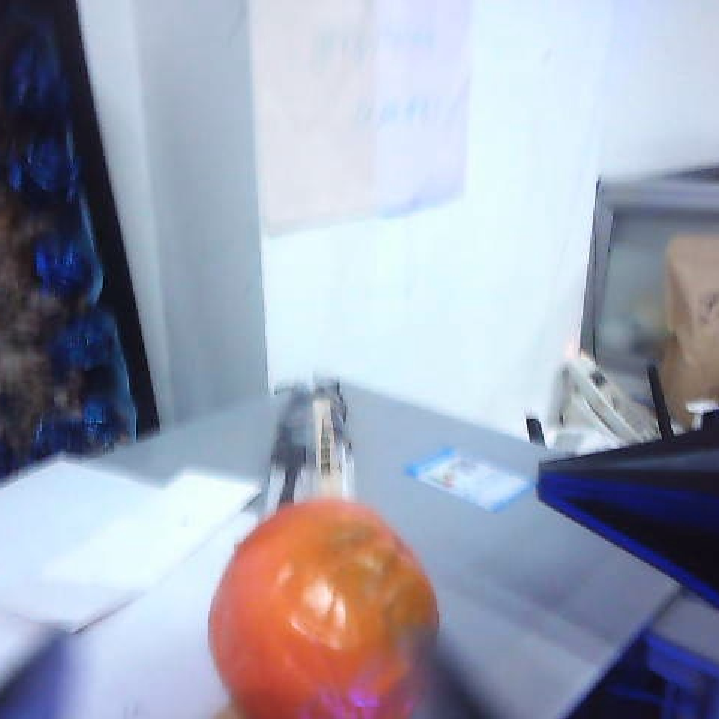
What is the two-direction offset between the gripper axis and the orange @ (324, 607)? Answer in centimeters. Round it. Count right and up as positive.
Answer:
[1, -8]
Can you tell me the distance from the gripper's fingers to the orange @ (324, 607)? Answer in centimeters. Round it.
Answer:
11
